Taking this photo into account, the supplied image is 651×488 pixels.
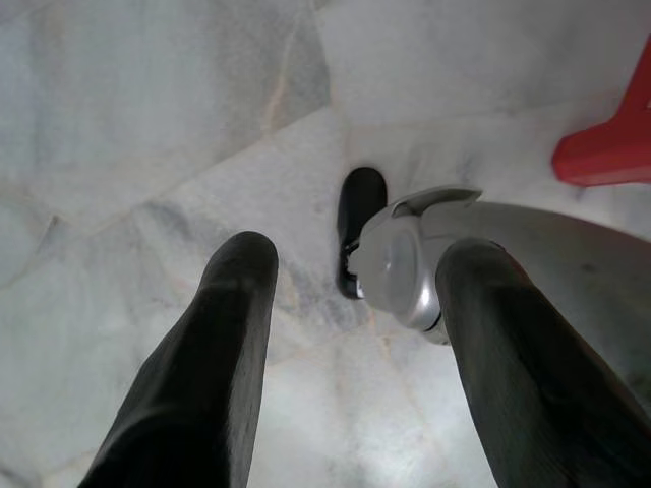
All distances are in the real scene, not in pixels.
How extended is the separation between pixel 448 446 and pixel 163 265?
0.546m

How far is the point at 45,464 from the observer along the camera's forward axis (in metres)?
0.721

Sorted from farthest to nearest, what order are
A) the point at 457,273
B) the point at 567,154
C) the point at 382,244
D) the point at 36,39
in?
the point at 36,39 → the point at 567,154 → the point at 382,244 → the point at 457,273

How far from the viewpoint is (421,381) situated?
25.87 inches

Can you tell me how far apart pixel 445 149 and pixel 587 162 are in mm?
188

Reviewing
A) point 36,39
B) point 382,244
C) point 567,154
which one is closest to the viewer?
point 382,244

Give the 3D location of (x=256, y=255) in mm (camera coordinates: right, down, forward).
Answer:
(-16, 3, 94)

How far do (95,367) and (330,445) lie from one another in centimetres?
41.4

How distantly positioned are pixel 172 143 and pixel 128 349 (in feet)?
1.131

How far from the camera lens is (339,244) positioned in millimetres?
638

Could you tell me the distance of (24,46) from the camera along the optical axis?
637mm

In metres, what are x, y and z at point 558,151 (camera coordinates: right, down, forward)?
(0.337, -0.131, 0.601)

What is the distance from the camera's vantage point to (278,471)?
0.690 m

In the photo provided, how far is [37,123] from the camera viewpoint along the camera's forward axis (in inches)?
25.56

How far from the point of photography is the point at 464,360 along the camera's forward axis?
3.54 inches

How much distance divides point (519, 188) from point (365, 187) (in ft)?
0.766

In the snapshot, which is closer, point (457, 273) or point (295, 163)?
point (457, 273)

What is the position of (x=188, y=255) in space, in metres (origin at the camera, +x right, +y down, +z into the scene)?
(-0.221, 0.022, 0.657)

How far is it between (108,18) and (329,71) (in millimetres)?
344

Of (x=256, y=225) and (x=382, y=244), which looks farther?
(x=256, y=225)

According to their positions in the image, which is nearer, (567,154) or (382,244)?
(382,244)

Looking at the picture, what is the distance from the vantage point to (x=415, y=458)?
2.212 ft

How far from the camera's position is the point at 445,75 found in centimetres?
60.6
